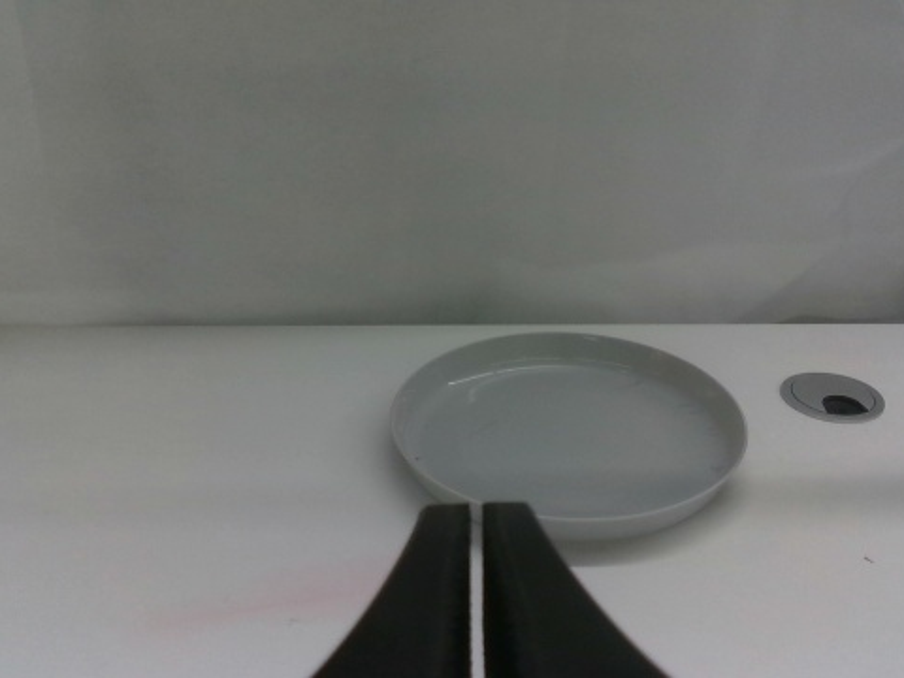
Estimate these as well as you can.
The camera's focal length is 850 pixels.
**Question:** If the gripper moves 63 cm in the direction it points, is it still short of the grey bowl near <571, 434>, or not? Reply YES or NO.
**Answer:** NO

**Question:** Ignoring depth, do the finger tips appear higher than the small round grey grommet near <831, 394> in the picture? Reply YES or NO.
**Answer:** NO.

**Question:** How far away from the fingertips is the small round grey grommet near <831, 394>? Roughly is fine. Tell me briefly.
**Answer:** Around 44 cm to the small round grey grommet near <831, 394>.

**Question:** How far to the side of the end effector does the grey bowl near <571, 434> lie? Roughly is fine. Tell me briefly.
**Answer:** Something like 6 cm right.

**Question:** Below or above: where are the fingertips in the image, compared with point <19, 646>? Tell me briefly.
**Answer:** In the image, the fingertips are above point <19, 646>.

